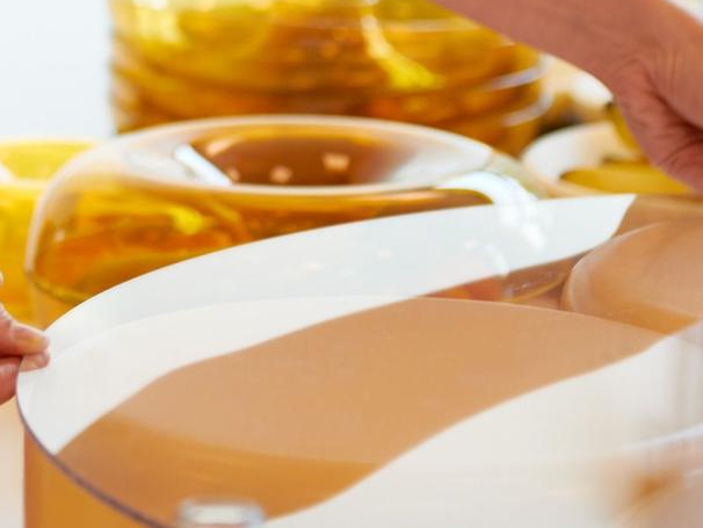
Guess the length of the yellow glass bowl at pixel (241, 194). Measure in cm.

About 26 cm

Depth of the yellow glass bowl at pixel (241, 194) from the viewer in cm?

About 147 cm

